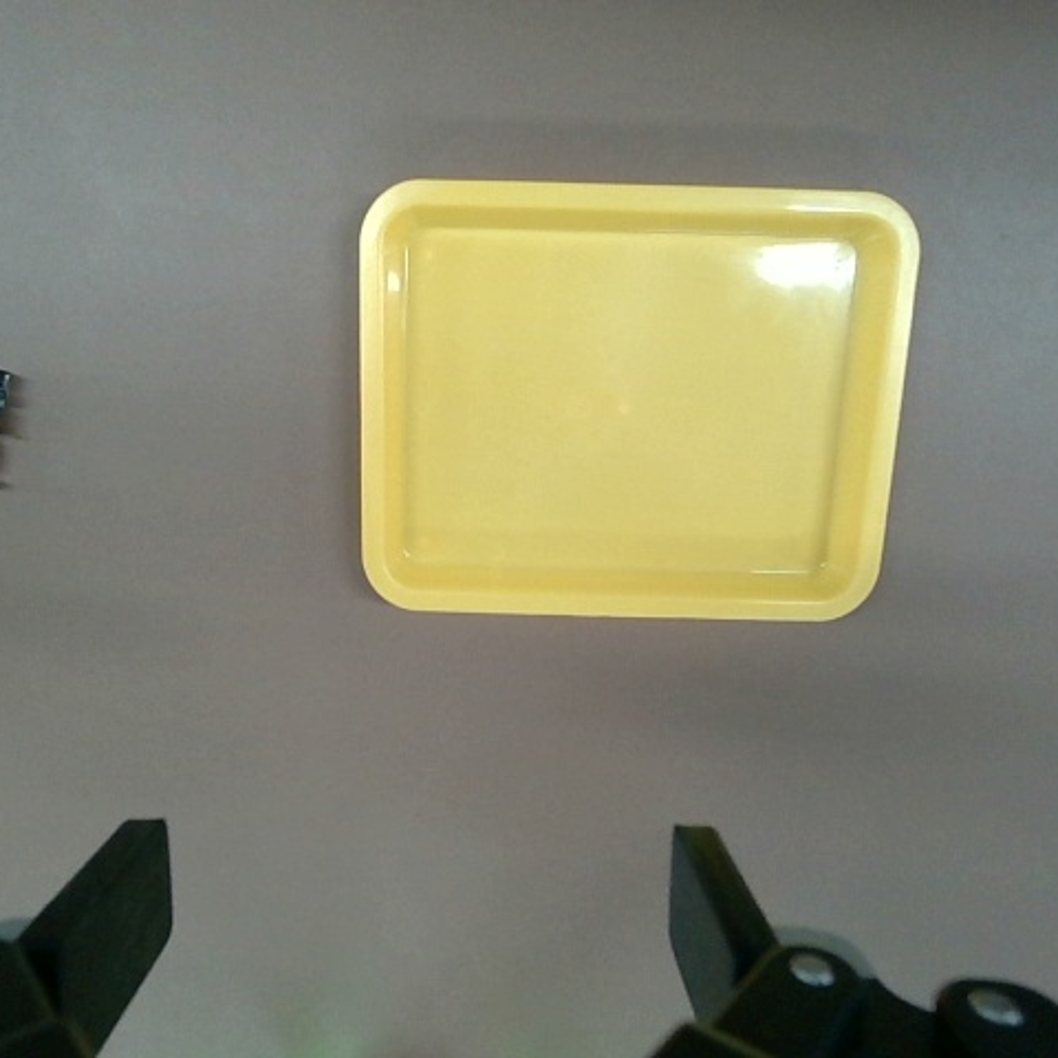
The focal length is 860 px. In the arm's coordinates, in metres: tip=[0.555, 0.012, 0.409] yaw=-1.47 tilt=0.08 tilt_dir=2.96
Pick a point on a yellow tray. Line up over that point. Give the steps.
Yellow tray: pixel (635, 386)
Where the gripper would land: (477, 500)
Error right in the image ≈ 0.103 m
Error up in the image ≈ 0.074 m
Image right, in the arm's axes = (cos(yaw), sin(yaw)) = (cos(-1.47), sin(-1.47)) = (0.101, -0.995)
Image up, in the arm's axes = (-sin(yaw), cos(yaw)) = (0.995, 0.101)
Move = error right × image right + error up × image up = 0.103 × (0.101, -0.995) + 0.074 × (0.995, 0.101) = (0.084, -0.095) m
Goal = tip + move = (0.555, 0.012) + (0.084, -0.095) = (0.639, -0.083) m
Length of the move = √(0.084² + (-0.095)²) = 0.127 m
Lined up already (within 0.02 m)? 0.127 ≥ 0.02, so no
